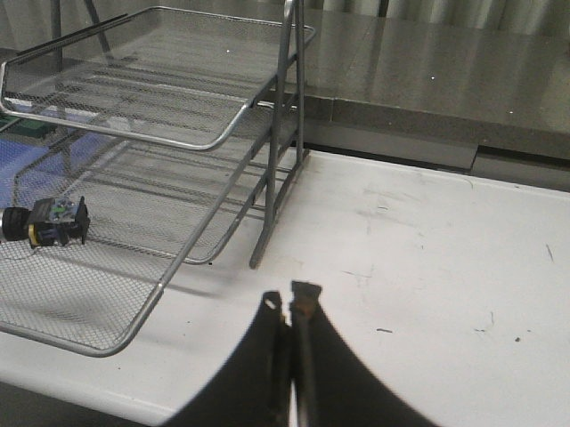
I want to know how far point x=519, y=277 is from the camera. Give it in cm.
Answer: 50.1
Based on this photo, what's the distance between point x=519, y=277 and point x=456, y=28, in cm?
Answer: 77.4
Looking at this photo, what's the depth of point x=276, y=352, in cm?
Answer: 8.2
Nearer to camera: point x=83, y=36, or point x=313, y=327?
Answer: point x=313, y=327
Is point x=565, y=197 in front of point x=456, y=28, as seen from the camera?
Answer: Yes.
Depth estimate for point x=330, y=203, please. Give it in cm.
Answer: 60.2
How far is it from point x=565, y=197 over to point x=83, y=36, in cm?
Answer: 69.1
